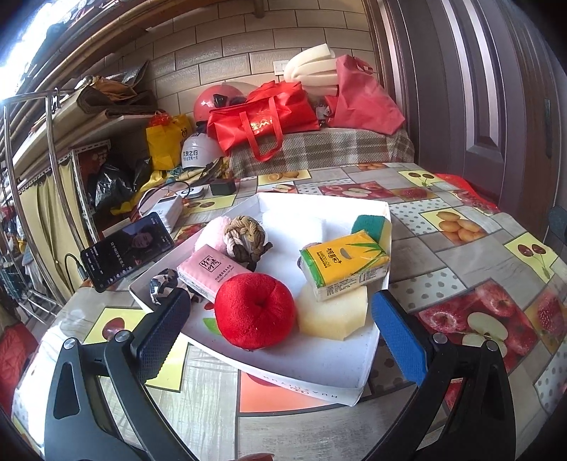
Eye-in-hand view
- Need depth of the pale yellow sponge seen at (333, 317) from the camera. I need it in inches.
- Approximately 6.9 in.
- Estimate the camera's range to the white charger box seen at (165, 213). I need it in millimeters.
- The white charger box seen at (165, 213) sits about 413 mm away.
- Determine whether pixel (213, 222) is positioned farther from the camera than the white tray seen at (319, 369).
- Yes.
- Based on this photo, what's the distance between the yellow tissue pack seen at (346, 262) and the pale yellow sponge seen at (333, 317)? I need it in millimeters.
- 49 mm
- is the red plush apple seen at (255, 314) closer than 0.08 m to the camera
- No.
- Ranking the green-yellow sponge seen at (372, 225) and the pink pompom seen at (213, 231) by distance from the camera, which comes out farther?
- That would be the pink pompom.
